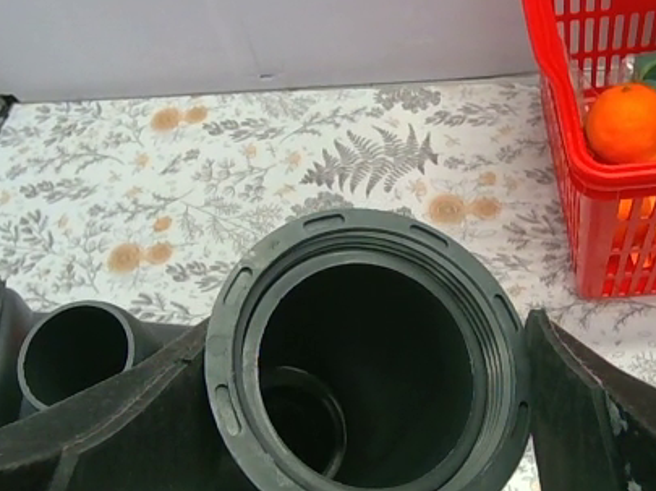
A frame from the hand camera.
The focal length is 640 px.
In the real scene, the spot at pixel [559, 59] and the spot at pixel [436, 149] are separated by 29.1 cm, point to point.
From the viewpoint of this photo, the spot at pixel [436, 149] is 71.4 cm away.
In this image, the depth of the spot at pixel [559, 59] is roughly 42.6 cm.
